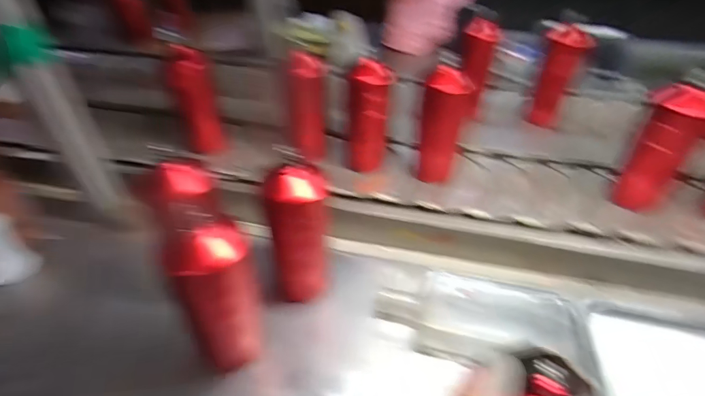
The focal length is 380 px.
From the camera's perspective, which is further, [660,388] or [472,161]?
[472,161]

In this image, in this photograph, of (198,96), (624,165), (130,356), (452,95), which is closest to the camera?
(130,356)

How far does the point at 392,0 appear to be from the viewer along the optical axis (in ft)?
3.867

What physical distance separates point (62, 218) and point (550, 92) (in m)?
0.915

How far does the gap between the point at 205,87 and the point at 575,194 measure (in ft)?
2.220

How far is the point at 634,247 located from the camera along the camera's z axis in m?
0.555

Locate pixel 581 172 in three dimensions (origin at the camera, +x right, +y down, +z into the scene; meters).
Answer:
(0.405, -0.045, 0.680)

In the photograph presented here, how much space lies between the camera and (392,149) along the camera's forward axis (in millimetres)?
752

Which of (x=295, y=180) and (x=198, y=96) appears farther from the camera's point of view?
(x=198, y=96)

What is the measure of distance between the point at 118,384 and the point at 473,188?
58.7cm

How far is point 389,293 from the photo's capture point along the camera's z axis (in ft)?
1.641

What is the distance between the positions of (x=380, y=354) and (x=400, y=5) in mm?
1056

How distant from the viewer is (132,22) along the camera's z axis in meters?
1.319

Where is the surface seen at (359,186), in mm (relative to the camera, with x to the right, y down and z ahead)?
(13, -20, 674)

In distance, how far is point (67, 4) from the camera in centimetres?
139.5

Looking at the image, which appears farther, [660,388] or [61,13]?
[61,13]

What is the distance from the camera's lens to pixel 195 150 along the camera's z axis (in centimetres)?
75.1

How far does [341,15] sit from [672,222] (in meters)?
0.986

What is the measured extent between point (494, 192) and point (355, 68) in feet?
1.035

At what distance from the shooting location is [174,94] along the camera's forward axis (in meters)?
0.693

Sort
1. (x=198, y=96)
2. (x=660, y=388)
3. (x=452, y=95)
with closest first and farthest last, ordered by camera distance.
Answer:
(x=660, y=388) < (x=452, y=95) < (x=198, y=96)

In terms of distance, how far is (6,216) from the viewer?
564 millimetres

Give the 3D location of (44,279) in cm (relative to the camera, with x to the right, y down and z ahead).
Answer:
(-46.7, 12.4, 58.4)
